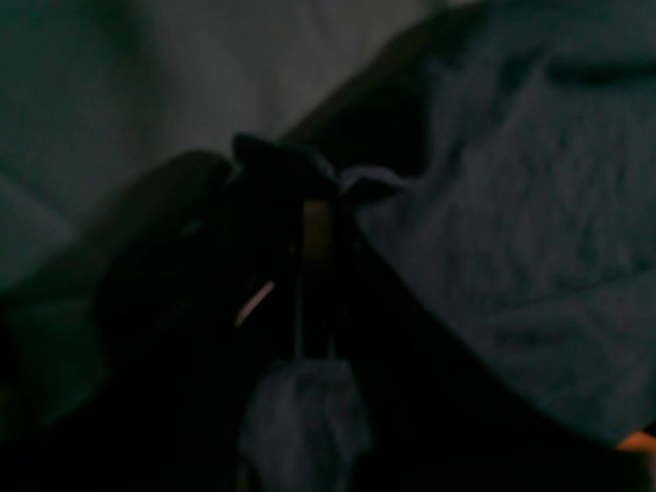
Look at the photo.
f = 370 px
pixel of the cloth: (553, 225)
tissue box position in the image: tissue box not visible
